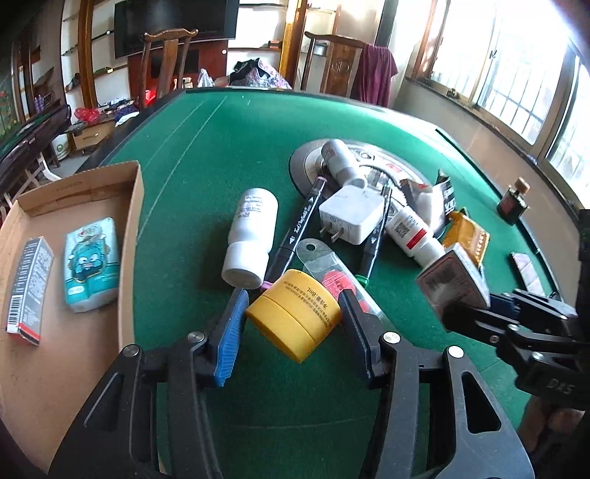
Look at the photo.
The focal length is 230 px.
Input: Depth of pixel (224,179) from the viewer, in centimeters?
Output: approx. 24.5 centimeters
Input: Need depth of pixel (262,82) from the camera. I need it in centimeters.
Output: approx. 144.4 centimeters
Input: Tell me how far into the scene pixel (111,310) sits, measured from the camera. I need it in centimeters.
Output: approx. 12.4 centimeters
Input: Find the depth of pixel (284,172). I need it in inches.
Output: approx. 10.5 inches
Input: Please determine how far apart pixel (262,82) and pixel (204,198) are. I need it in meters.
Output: approx. 1.712 meters
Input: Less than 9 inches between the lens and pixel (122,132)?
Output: no
